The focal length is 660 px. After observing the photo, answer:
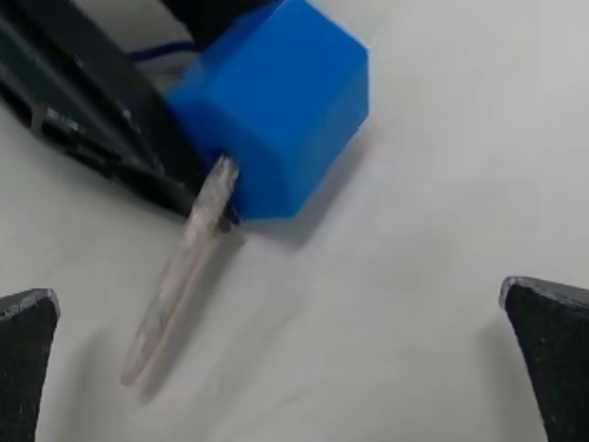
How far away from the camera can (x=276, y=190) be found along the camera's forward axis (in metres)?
0.119

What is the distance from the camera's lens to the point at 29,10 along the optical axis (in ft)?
0.377

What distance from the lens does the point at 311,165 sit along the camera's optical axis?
12.1 centimetres

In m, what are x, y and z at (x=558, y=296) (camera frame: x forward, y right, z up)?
(0.094, 0.036, -0.010)

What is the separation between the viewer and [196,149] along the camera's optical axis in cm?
12.3

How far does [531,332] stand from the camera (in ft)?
0.326

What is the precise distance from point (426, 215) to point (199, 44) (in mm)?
59

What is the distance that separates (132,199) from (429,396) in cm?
6.9

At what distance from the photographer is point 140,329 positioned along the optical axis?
0.376ft

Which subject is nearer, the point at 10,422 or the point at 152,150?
the point at 10,422

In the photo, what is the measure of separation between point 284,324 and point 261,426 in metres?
0.020

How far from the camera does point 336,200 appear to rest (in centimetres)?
13.7

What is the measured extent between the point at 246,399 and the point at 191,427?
0.43 inches

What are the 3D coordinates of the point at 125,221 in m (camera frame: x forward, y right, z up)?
(0.131, -0.034, 0.000)

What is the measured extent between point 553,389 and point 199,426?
5.7 cm

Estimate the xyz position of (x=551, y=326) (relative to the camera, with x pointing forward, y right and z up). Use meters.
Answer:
(0.092, 0.035, -0.014)

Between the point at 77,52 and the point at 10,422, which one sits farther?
the point at 77,52

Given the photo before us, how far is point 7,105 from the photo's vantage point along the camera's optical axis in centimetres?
11.8

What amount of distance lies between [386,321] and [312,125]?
0.039 metres

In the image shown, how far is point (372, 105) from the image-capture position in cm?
14.9
